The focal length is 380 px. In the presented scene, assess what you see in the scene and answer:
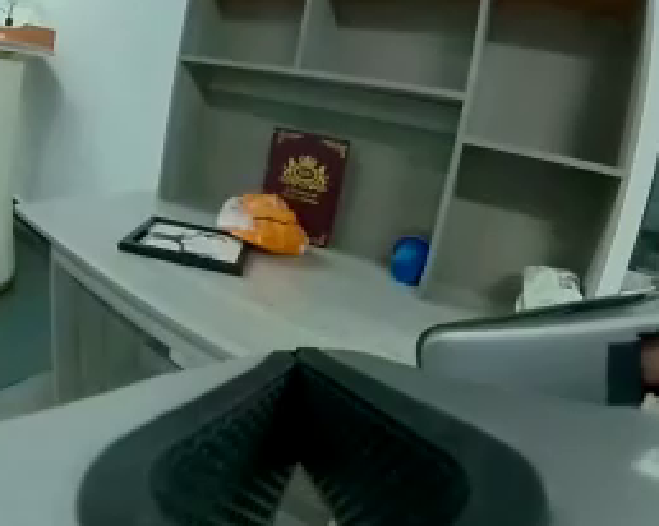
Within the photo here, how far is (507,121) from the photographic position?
62.8cm

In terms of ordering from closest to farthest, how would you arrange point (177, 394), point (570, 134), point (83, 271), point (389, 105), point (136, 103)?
point (177, 394), point (83, 271), point (570, 134), point (389, 105), point (136, 103)

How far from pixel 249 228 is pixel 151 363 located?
505 millimetres

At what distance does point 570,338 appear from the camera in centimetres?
11.3

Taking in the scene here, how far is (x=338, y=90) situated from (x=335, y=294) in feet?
1.354

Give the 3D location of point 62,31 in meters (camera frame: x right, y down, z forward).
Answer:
(-0.992, -0.819, 1.049)

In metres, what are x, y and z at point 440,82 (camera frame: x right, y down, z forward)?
(0.213, -0.323, 0.651)

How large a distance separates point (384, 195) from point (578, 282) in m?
0.375

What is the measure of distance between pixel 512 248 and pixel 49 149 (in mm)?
1549

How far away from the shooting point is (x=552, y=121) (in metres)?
0.598

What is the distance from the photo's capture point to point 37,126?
48.24 inches

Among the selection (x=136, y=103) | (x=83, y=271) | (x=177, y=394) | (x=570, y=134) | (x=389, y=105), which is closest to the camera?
(x=177, y=394)

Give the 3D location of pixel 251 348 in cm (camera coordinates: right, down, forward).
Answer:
(-8.4, 9.6, 42.8)

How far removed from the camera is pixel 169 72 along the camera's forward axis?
2.922ft

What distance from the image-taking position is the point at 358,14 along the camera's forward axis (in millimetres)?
666

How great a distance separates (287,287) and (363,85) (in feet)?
1.197

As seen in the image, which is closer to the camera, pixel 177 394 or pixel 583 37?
pixel 177 394

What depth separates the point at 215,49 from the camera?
79.1 cm

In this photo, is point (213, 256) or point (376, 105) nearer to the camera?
point (213, 256)

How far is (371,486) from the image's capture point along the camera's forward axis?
0.089 m

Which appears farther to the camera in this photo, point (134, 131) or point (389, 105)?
point (134, 131)

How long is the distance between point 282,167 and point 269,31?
1.067ft

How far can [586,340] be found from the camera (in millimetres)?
111
